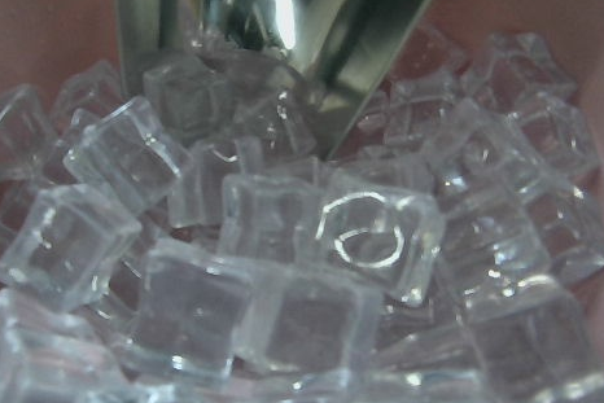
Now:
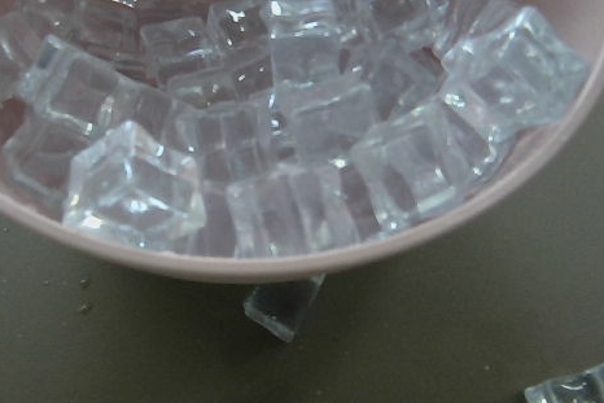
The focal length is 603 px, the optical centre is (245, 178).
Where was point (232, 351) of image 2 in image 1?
out of view
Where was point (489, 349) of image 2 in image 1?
out of view
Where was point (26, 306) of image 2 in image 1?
hidden
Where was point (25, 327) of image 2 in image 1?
out of view
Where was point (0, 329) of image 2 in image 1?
out of view
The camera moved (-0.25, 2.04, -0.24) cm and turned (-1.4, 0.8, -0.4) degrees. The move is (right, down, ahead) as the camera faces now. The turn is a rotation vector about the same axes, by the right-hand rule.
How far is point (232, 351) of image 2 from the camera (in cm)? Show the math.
Match in image 1: out of view, so can't triangulate
Estimated depth ≈ 20.6 cm
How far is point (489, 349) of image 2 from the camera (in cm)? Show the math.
Match in image 1: out of view, so can't triangulate
Estimated depth ≈ 20.4 cm
